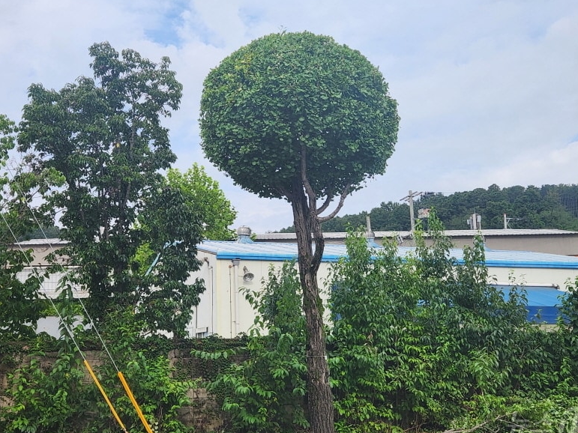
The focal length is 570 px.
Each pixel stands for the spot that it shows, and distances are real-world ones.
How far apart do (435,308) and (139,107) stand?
5.79 meters

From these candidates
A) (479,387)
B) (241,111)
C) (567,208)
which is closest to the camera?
(241,111)

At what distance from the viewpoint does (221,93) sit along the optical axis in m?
7.17

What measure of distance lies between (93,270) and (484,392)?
6.03 m

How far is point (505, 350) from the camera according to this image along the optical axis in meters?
8.69

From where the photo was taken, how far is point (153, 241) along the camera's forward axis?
9.27 m

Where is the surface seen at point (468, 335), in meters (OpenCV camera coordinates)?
(2.76, 1.82, 8.82)

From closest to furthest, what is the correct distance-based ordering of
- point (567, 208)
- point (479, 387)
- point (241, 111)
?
point (241, 111), point (479, 387), point (567, 208)

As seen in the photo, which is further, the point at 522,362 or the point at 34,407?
the point at 522,362

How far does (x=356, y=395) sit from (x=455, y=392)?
1478mm

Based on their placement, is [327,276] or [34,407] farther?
[327,276]

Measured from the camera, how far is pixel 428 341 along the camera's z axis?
8.65 meters

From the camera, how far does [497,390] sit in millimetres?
8684

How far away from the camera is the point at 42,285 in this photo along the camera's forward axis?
7757mm

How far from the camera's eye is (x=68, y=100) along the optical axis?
9123 mm

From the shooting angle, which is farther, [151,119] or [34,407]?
[151,119]

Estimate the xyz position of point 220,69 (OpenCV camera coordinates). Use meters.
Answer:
(-0.90, -1.92, 7.39)

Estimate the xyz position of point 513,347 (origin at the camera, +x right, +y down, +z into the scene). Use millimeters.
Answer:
(3440, 2000, 8803)

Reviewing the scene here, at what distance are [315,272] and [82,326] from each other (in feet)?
10.7

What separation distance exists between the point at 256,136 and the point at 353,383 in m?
3.88

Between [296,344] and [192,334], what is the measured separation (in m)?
7.76

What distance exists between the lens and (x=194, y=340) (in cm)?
813

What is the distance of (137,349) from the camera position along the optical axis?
7679mm
